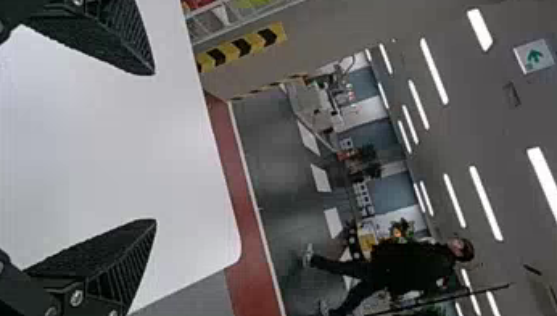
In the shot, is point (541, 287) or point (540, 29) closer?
point (540, 29)

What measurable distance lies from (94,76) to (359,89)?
1121.1 cm

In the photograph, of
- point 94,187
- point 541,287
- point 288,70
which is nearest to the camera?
point 94,187

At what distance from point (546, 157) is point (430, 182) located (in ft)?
20.678

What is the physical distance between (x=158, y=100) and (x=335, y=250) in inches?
253.53

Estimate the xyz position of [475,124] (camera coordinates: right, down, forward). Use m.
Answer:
(2.930, -0.492, 5.080)

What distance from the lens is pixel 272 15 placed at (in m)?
2.188

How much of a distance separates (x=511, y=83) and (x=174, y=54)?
4014mm

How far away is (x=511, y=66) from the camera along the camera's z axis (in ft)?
11.321

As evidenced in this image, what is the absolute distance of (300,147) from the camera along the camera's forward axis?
20.784ft

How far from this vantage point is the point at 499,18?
333.5 centimetres

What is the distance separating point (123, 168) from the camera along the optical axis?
1.215 feet

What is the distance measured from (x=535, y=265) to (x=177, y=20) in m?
5.617

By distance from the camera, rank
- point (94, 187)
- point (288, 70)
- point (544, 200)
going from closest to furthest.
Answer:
point (94, 187), point (288, 70), point (544, 200)

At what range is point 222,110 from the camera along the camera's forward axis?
122.65 inches

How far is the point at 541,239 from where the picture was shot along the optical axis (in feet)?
13.471

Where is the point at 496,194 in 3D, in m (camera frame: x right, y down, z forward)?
(3.292, 0.545, 5.181)

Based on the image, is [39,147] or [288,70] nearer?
[39,147]

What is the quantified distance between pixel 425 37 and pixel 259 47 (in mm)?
4832

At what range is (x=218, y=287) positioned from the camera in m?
2.091

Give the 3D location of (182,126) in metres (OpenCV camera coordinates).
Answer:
(-0.141, -0.047, 0.519)

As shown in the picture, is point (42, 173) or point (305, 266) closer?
point (42, 173)

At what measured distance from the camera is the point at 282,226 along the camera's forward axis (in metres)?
3.768
